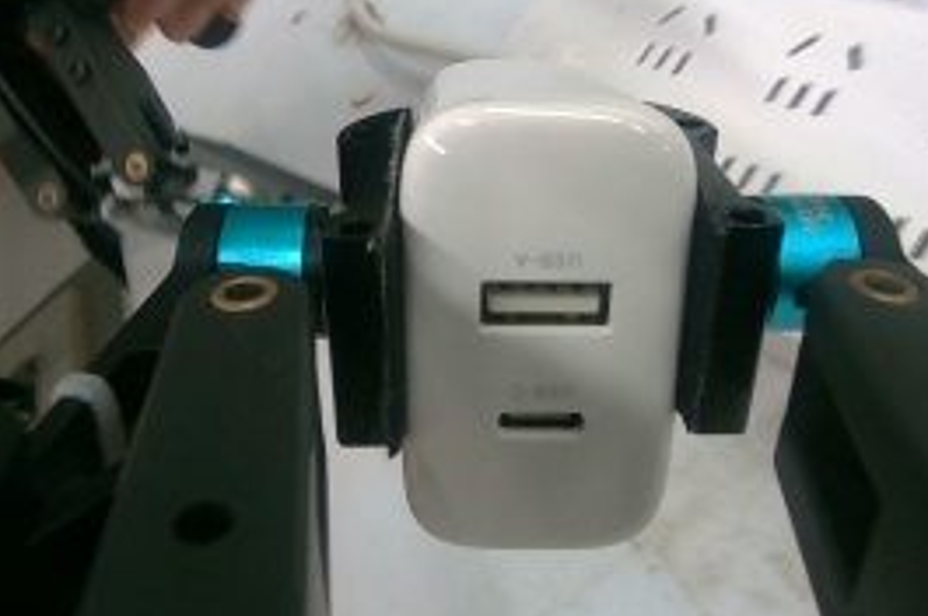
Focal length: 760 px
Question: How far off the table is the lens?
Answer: approximately 19.4 centimeters

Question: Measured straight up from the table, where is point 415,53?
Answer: approximately 0.0 centimeters

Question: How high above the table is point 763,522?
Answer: approximately 0.0 centimeters

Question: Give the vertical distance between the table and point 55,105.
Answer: approximately 13.0 centimeters

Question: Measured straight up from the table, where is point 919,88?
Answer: approximately 3.0 centimeters

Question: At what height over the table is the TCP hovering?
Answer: approximately 10.7 centimeters

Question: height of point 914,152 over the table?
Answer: approximately 3.0 centimeters

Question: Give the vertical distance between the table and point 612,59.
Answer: approximately 3.0 centimeters

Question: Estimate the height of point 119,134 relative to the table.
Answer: approximately 12.3 centimeters

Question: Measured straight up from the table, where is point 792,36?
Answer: approximately 2.9 centimeters

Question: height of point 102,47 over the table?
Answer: approximately 13.2 centimeters

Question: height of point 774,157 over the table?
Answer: approximately 2.9 centimeters

